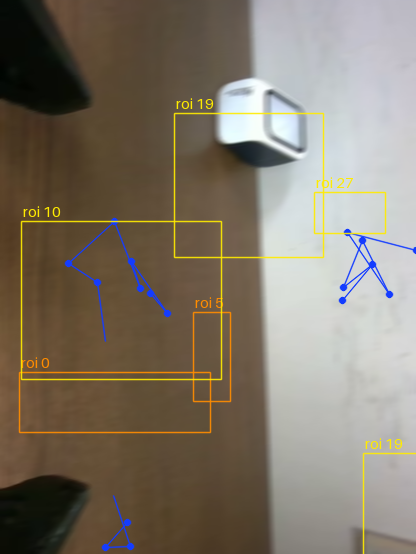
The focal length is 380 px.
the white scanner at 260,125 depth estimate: 19.7 inches
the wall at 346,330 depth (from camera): 21.6 inches
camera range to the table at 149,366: 14.4 inches
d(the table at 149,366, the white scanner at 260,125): 13.4 inches
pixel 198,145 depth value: 18.8 inches
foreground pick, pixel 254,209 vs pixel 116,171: pixel 116,171
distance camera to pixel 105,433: 12.2 inches
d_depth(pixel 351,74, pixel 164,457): 7.8 inches
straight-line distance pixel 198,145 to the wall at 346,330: 13.1 inches
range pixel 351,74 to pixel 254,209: 9.6 inches
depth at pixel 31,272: 10.4 inches
